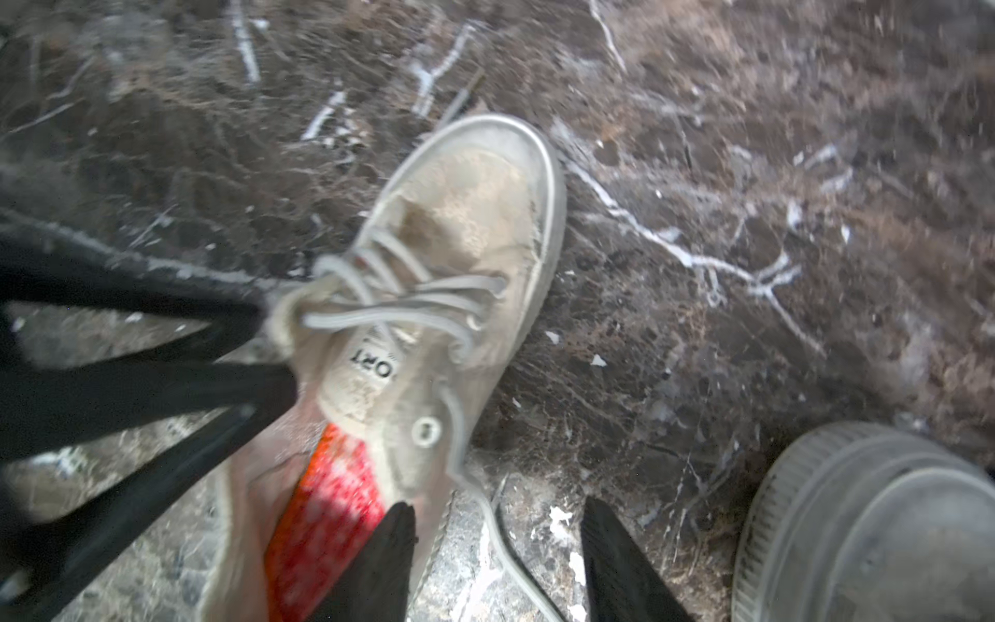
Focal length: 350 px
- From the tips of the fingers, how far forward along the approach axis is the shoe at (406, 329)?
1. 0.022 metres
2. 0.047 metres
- 2
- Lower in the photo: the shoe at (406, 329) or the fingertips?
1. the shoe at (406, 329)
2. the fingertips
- 2
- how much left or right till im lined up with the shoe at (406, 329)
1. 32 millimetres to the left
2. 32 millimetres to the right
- 1
